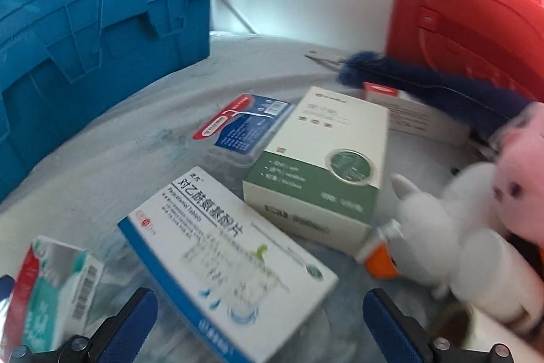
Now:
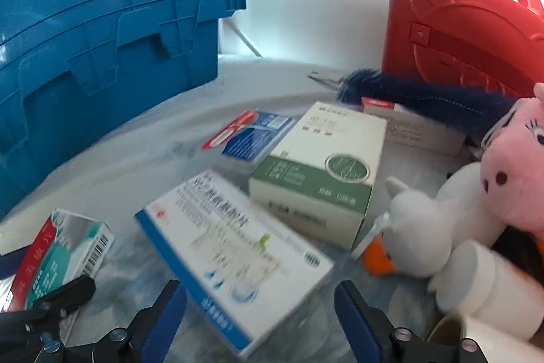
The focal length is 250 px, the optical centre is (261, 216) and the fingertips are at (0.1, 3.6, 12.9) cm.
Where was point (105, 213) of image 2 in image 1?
[91, 219]
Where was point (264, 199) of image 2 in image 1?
[260, 202]
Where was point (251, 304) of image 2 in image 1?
[252, 325]
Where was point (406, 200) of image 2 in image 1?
[416, 207]
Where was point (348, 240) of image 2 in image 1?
[350, 245]
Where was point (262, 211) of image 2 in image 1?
[258, 217]
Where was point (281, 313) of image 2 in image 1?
[285, 332]
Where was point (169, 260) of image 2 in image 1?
[158, 277]
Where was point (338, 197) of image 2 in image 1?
[341, 203]
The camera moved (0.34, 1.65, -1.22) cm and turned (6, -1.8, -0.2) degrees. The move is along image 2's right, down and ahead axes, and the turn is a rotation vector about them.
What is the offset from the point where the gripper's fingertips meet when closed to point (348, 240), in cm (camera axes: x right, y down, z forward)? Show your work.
In image 1: (350, 245)
Lens distortion: small
With the camera's turn undone = (350, 245) rotated by (-6, 1.8, 0.2) degrees = (361, 273)
Shift in y = 273 - 240 = 33 px
Pixels from centre = 273 - 216 = 57 px
Depth = (focal length * move down - pixels from centre * move ahead) / shift = (250 * 1.65 - 57 * (-1.22)) / 33 = (412.5 - (-69.54)) / 33 = 482.04 / 33 = 14.6 cm
Right of the camera ~ 5.3 cm
Down from the camera ~ 1.5 cm
Offset = (right, down, depth) - fingertips = (5.3, 1.5, 14.6) - (0.1, 3.6, 12.9) = (5.2, -2.1, 1.7) cm
Between the fingers? no
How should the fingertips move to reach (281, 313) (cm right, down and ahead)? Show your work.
In image 1: (285, 332)
Lens distortion: small
With the camera's turn undone = (285, 332) rotated by (-6, 1.8, 0.2) degrees = (294, 366)
Shift in y = 366 - 313 = 53 px
Pixels from centre = 366 - 216 = 150 px
Depth = (focal length * move down - pixels from centre * move ahead) / shift = (250 * 1.65 - 150 * (-1.22)) / 53 = (412.5 - (-183)) / 53 = 595.5 / 53 = 11.2 cm
Right of the camera ~ 0.9 cm
Down from the camera ~ 4.6 cm
Offset = (right, down, depth) - fingertips = (0.9, 4.6, 11.2) - (0.1, 3.6, 12.9) = (0.8, 1.0, -1.7) cm
Between the fingers? yes
